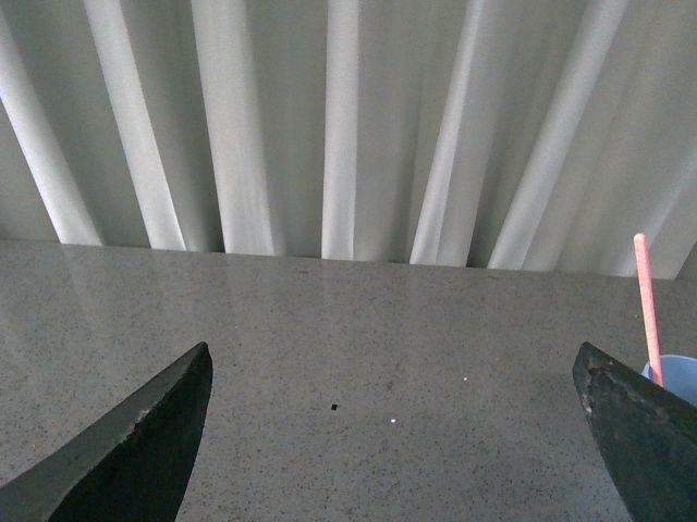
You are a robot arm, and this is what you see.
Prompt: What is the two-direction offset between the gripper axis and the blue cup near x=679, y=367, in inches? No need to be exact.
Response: right by 11 inches, down by 7 inches

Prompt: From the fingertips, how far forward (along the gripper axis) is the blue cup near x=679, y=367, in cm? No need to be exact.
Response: 19 centimetres

